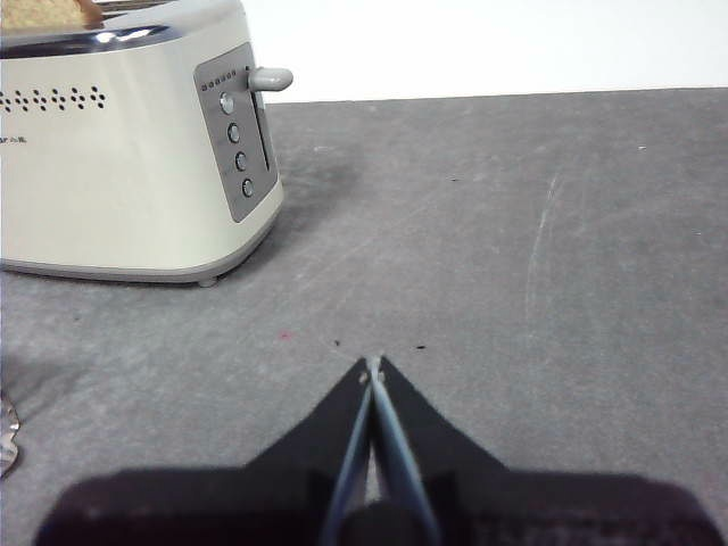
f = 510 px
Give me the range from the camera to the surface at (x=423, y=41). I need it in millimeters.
I'd estimate 699 millimeters.

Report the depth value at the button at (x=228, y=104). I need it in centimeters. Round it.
35 centimeters or so.

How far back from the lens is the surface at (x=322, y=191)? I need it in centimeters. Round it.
Around 51 centimeters.

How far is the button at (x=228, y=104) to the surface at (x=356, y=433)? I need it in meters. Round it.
Just about 0.31 meters.

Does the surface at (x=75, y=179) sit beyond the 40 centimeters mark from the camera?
no

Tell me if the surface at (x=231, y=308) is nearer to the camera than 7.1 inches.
no

